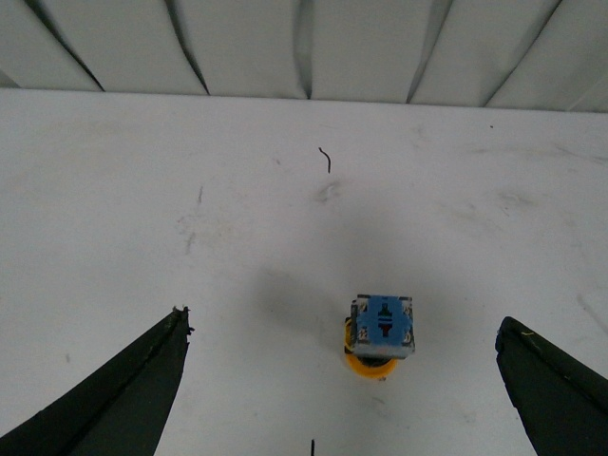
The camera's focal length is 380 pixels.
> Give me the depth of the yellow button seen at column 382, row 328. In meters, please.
Around 0.211 meters
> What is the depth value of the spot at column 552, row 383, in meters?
Around 0.080 meters
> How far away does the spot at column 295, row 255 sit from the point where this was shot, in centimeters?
Around 32.1 centimeters
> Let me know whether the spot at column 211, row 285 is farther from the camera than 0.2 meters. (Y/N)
Y
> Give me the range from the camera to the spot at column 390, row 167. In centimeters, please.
Around 37.1 centimeters
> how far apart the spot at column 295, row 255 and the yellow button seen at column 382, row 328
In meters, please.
Around 0.126 meters
